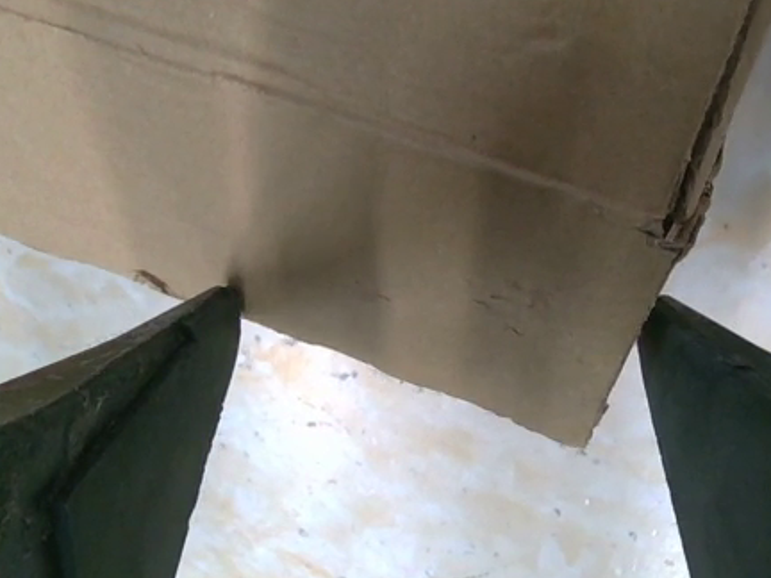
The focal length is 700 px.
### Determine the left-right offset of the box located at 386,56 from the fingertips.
0.006m left

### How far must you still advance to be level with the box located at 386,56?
approximately 0.008m

